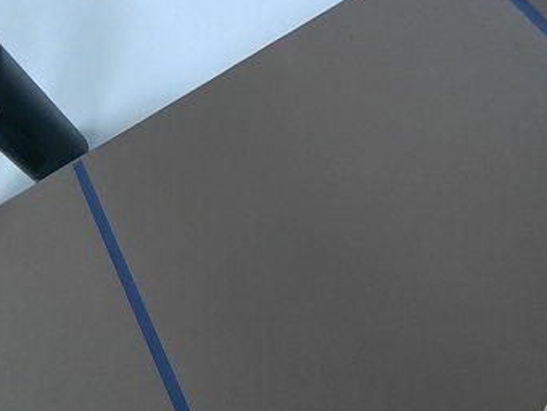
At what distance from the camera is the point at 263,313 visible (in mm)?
570

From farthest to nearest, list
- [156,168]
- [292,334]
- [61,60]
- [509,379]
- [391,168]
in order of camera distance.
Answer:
[61,60]
[156,168]
[391,168]
[292,334]
[509,379]

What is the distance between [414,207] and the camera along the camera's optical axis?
0.58 metres

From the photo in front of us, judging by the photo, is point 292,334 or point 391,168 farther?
point 391,168

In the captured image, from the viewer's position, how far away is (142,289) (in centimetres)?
60.2

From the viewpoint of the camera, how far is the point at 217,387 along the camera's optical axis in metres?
0.55

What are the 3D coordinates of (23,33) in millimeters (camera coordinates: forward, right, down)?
(906, -308, -212)

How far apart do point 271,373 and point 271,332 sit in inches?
1.16

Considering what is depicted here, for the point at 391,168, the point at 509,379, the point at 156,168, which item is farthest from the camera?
the point at 156,168

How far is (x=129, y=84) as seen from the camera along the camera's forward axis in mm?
833

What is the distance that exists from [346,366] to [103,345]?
0.19 m

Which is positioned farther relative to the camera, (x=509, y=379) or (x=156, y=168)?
(x=156, y=168)

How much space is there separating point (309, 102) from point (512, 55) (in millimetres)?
171

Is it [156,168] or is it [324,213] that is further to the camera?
[156,168]

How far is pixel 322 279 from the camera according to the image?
0.57m

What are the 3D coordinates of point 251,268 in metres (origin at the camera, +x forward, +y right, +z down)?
(0.588, -0.017, 0.049)

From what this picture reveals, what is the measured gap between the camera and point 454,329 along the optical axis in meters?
0.53

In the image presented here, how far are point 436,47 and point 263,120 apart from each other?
0.526ft

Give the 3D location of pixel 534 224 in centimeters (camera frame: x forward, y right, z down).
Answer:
(54.9, 19.0, 1.4)

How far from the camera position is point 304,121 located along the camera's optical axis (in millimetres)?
633

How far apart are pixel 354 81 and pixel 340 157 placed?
0.07 metres

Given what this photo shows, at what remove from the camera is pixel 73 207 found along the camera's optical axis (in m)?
0.65

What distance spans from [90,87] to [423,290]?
475 mm
